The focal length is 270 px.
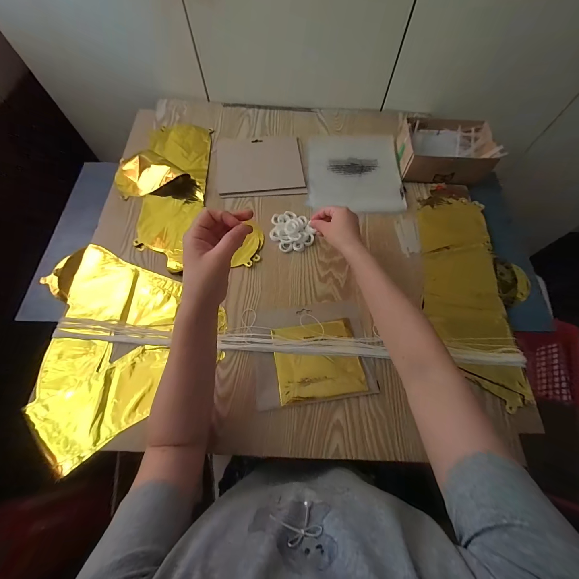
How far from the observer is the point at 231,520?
0.258 meters

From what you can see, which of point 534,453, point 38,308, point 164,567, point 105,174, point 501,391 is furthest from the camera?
point 534,453

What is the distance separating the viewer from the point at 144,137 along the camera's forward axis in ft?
2.140

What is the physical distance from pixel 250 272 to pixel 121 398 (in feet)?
0.969

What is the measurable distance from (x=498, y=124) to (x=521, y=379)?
2.418ft

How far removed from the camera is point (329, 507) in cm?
26.2

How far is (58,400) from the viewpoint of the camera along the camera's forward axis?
1.377 feet

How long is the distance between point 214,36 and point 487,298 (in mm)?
773

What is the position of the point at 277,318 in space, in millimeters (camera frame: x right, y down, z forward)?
(-22, 52, 485)

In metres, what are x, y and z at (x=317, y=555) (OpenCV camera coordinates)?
(0.023, 0.223, 0.227)

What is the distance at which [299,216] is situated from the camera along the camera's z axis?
570 millimetres

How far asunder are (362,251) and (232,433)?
0.345m

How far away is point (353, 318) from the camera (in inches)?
19.32

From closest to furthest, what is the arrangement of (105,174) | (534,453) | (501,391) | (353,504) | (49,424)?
(353,504) < (49,424) < (501,391) < (105,174) < (534,453)

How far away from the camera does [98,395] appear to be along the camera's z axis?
1.407 ft

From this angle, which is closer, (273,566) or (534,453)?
(273,566)

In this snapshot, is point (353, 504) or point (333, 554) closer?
point (333, 554)

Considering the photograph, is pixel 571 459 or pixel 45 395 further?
pixel 571 459

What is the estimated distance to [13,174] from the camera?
0.864 meters

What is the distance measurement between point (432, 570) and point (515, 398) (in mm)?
370

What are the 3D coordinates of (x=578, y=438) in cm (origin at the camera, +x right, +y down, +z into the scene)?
(73.4, 37.8, 68.6)

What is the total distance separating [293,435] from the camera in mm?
413

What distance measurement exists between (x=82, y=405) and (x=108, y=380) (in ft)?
0.154
